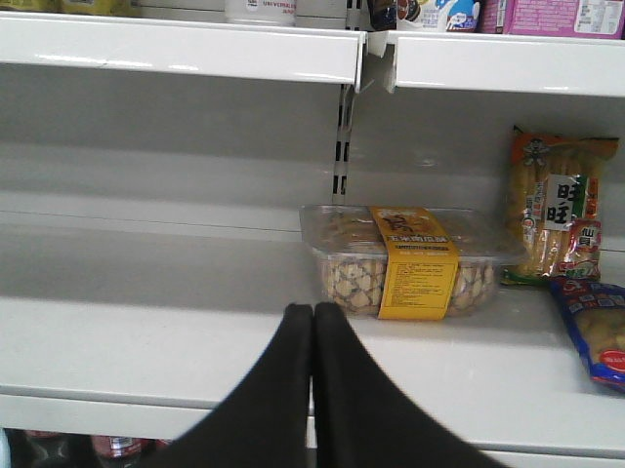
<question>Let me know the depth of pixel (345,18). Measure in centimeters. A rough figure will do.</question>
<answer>approximately 61 cm</answer>
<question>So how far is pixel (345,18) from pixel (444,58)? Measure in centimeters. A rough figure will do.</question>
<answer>approximately 38 cm</answer>
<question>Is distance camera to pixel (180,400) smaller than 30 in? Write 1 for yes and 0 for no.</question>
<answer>1</answer>
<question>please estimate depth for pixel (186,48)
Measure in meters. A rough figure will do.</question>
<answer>approximately 0.30 m</answer>
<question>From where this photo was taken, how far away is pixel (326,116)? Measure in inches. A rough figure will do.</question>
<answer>approximately 26 in</answer>
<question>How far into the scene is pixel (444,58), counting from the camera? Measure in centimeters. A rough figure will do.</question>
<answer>approximately 27 cm</answer>
